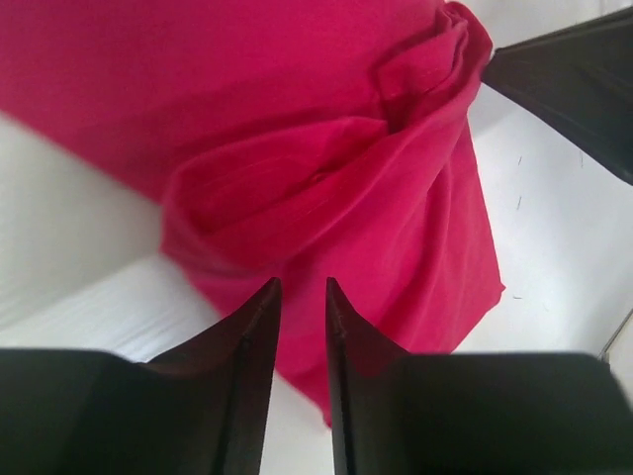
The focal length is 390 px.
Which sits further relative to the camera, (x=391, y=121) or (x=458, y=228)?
(x=458, y=228)

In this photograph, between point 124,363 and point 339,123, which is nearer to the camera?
point 124,363

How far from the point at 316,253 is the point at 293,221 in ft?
0.070

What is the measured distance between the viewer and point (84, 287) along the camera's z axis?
0.149m

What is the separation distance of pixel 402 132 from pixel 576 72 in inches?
2.84

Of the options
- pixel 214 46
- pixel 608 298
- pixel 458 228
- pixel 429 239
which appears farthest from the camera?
pixel 608 298

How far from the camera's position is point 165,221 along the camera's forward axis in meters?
0.153

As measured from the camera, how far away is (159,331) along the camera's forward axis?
170mm

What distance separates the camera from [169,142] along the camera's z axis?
149 mm

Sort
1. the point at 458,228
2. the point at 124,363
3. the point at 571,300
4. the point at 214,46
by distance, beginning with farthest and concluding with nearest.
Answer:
the point at 571,300
the point at 458,228
the point at 214,46
the point at 124,363

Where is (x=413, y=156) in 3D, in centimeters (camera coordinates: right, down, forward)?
(4.6, -4.0, 18.3)

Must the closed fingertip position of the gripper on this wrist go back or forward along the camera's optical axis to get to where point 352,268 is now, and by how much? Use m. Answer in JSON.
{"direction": "forward", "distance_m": 0.036}

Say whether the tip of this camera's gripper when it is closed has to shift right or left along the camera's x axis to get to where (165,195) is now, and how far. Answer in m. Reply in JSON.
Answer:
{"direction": "left", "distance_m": 0.053}

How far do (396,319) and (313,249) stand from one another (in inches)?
2.95

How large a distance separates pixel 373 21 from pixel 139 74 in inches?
4.38

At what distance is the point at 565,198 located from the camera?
0.385 metres

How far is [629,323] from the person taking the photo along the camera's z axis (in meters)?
0.613

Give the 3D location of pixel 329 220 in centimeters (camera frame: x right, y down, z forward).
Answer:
(0.6, -0.9, 16.2)

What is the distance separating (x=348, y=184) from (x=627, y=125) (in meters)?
0.116

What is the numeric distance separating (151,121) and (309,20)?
0.081m

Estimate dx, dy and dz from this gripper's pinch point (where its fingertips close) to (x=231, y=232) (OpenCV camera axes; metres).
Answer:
(-0.028, -0.020, 0.006)

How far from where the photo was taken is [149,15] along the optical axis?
0.134 m

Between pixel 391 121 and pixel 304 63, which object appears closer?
pixel 304 63

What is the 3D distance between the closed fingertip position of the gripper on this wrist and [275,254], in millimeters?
18

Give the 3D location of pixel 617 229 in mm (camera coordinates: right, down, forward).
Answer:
(390, -16, 497)

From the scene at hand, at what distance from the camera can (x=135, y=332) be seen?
164mm

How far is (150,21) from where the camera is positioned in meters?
0.135
